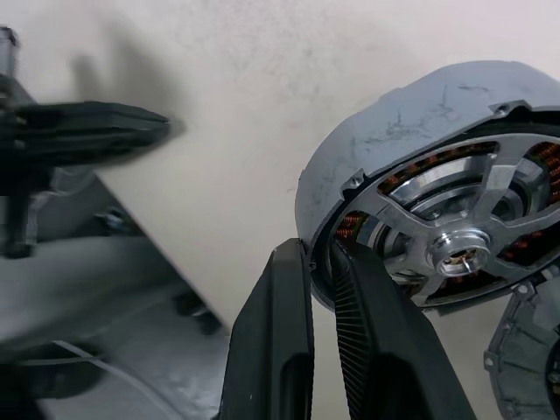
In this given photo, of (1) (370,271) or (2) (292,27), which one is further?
(2) (292,27)

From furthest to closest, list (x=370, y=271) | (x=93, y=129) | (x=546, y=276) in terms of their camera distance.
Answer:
(x=93, y=129)
(x=546, y=276)
(x=370, y=271)

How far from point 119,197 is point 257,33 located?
0.132 m

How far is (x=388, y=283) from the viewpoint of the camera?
0.072m

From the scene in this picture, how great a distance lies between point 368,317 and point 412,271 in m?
0.046

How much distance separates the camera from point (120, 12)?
0.771 ft

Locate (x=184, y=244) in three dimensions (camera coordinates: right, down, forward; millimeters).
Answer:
(-50, 19, 190)

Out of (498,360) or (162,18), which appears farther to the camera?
(162,18)

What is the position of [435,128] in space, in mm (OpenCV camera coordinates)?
(34, -17, 73)

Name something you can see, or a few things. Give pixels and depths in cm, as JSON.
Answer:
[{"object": "spoked rotor", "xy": [459, 249], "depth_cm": 9.1}, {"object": "motor housing", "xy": [420, 131], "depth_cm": 7.4}]

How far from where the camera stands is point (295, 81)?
205 mm

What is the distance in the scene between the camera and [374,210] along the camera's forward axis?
0.288 feet

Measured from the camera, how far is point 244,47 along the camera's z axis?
0.708 ft

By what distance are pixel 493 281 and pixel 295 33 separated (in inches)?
6.98

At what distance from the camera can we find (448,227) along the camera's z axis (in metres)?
0.091

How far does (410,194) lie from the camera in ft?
0.290

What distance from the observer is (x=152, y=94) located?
0.215 m

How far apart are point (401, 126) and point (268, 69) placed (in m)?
0.153
